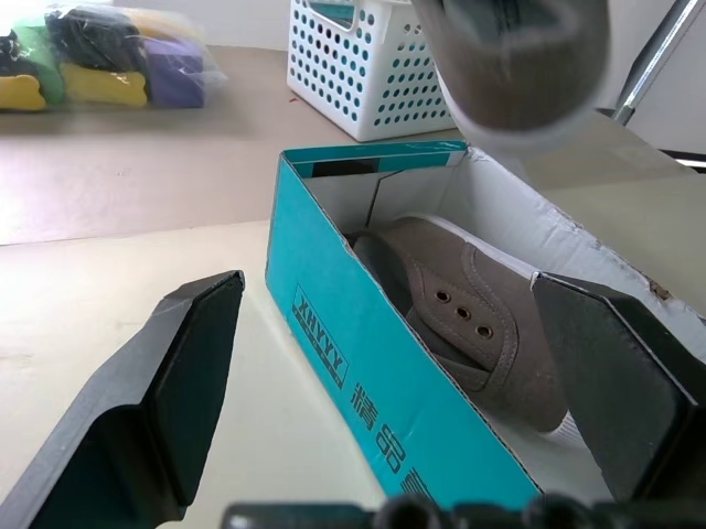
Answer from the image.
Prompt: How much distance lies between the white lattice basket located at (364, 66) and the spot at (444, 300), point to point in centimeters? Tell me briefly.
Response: It comes to 27.2 centimeters.

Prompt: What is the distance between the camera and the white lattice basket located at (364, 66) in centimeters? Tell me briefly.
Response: Roughly 39.3 centimeters from the viewpoint.

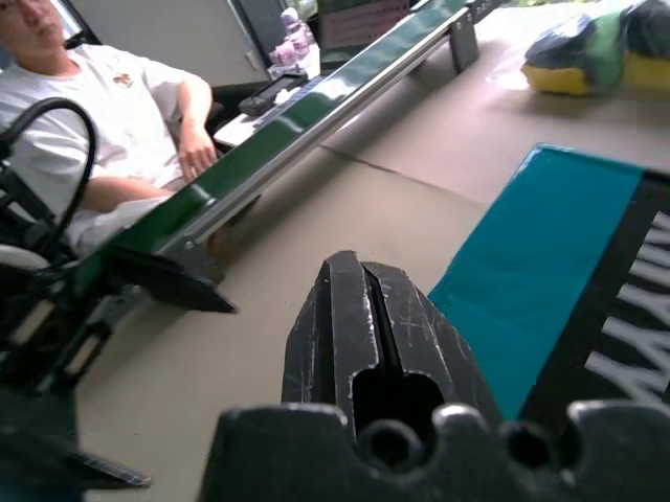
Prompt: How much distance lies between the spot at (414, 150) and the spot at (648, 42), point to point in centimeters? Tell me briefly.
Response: It comes to 21.9 centimeters.

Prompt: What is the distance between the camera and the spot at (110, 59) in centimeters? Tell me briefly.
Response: Roughly 97.4 centimeters from the viewpoint.

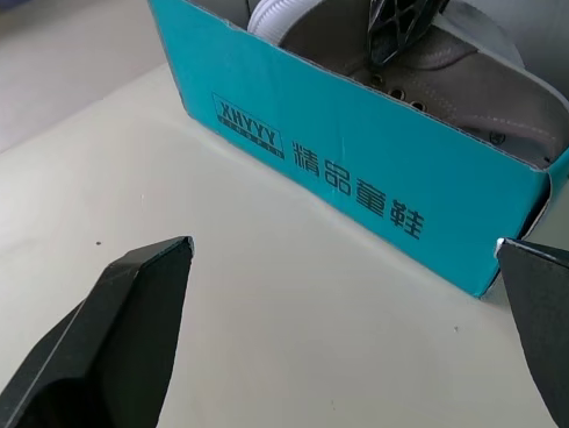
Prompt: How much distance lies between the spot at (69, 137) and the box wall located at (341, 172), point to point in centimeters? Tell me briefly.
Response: It comes to 19.5 centimeters.

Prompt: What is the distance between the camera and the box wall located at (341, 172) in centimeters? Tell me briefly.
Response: Roughly 21.5 centimeters from the viewpoint.

